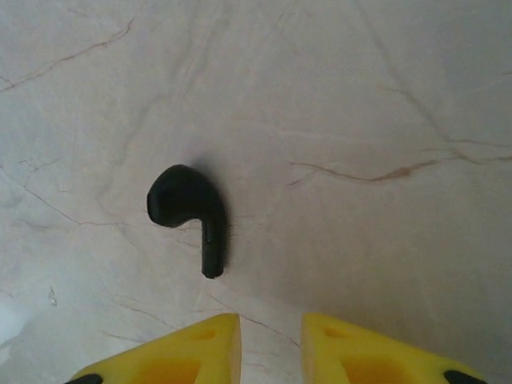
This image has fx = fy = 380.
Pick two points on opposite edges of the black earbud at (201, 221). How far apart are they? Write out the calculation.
Physical size ≈ 2.7 cm
Endpoints: (159, 177), (227, 249)
Size in pixels = √((227 - 159)² + (249 - 177)²) = 99 px
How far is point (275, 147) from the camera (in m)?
0.086
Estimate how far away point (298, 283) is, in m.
0.096
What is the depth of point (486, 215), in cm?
6.9
